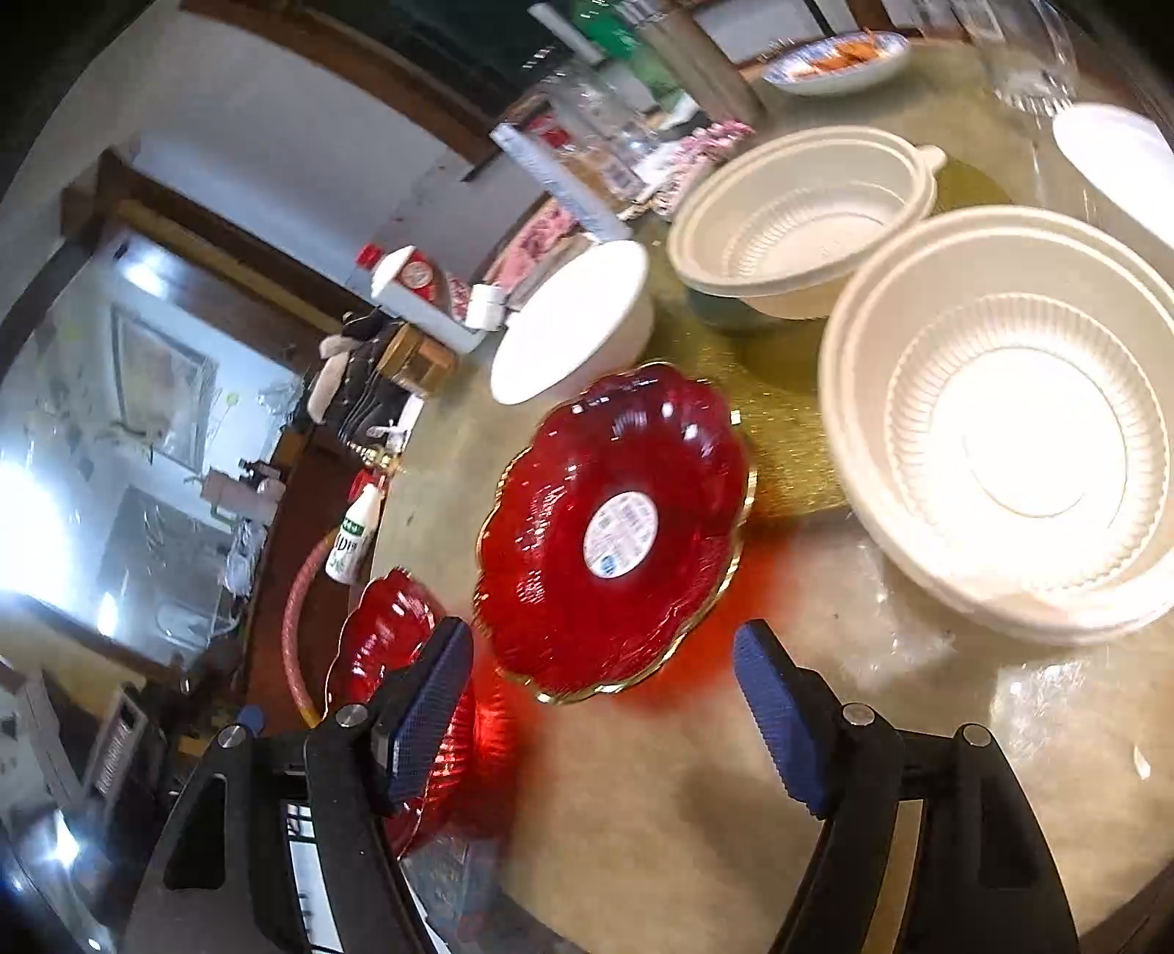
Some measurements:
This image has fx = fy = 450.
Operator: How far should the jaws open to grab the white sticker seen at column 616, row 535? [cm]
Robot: Roughly 4.6 cm.
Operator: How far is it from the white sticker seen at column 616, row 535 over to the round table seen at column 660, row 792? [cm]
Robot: It's about 12.9 cm.
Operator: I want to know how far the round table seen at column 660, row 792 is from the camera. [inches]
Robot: 7.2 in, roughly.
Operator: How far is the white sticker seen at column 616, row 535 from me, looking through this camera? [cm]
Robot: Somewhere near 22.0 cm.
